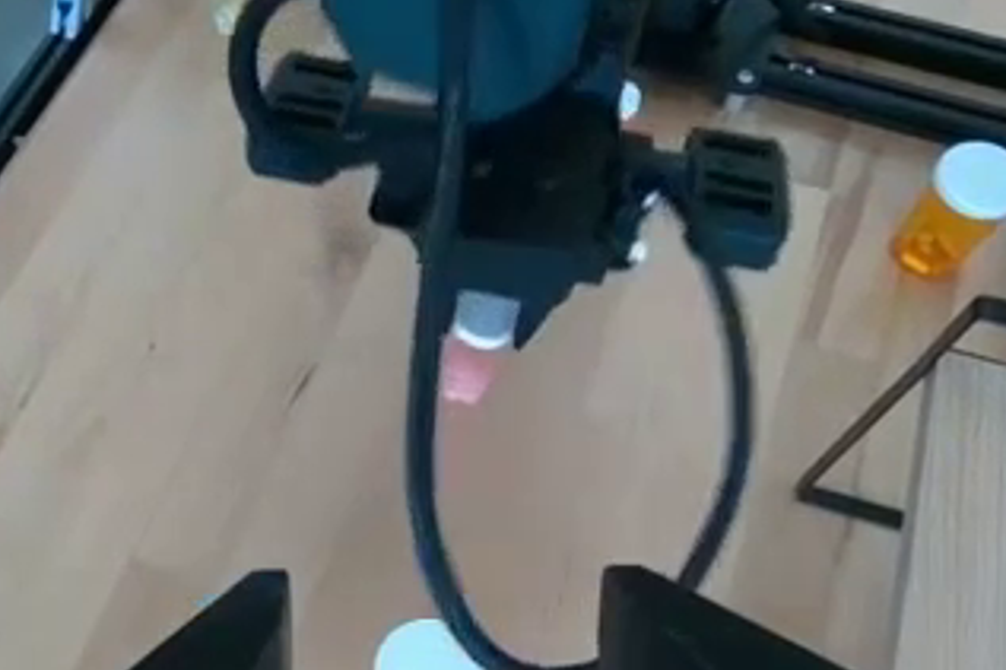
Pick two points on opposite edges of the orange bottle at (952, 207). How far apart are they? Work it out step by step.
True size: about 4.1 cm
Edge pixels: (930, 185), (984, 239)
Size in the image = sqrt((984 - 930)^2 + (239 - 185)^2) = 76 px
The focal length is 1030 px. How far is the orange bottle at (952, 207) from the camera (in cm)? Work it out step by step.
Depth = focal length * true size / size in the image = 1030 * 4.1 / 76 = 55.6 cm
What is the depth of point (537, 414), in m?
0.550
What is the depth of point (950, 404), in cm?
38.0
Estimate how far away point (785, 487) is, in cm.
52.7
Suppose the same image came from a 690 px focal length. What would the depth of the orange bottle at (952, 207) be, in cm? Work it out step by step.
Depth = focal length * true size / size in the image = 690 * 4.1 / 76 = 37.2 cm
